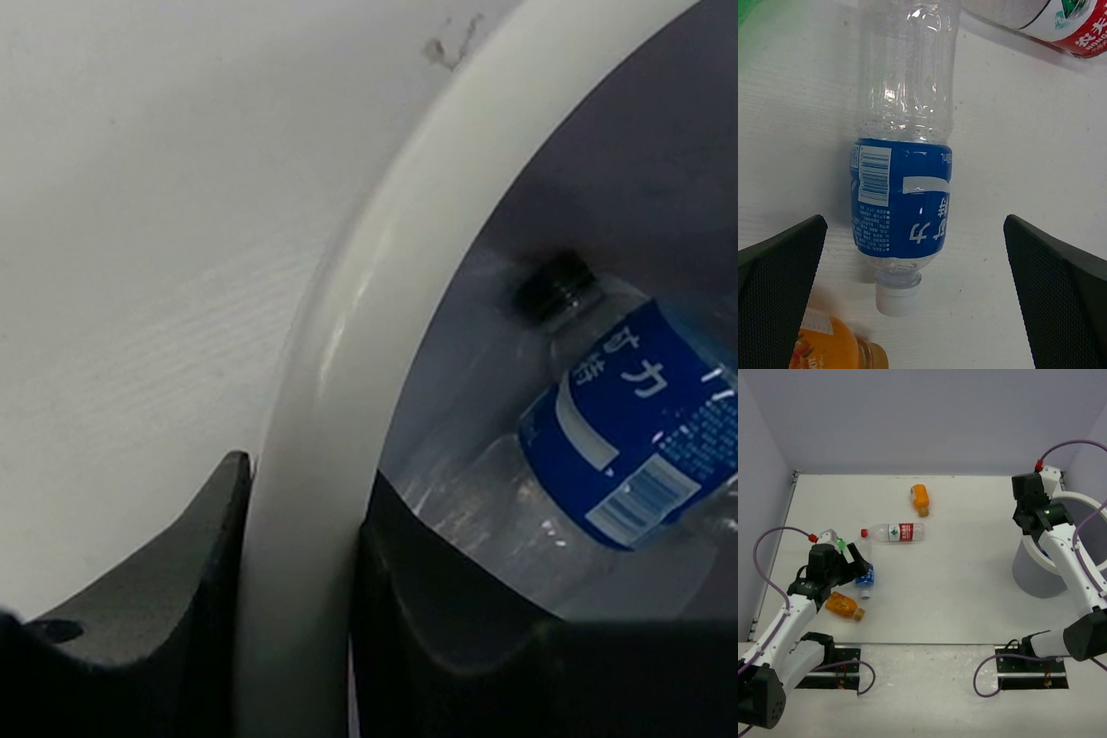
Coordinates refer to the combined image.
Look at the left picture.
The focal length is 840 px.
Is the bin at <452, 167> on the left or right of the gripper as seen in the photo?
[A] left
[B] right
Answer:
B
